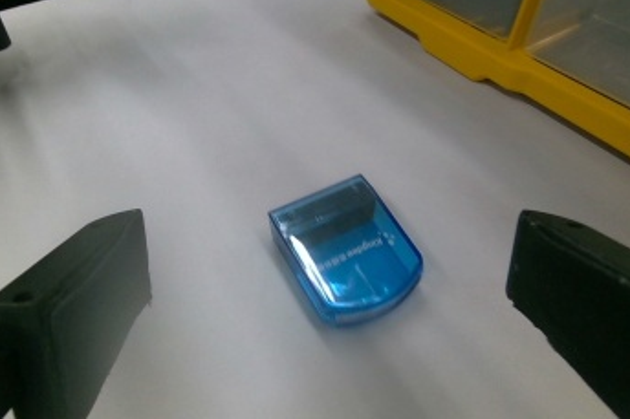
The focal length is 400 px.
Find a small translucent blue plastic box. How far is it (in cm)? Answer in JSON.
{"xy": [354, 258], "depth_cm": 16.8}
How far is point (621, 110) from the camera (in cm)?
20.0
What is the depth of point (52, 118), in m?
0.274
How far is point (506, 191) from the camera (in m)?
0.204
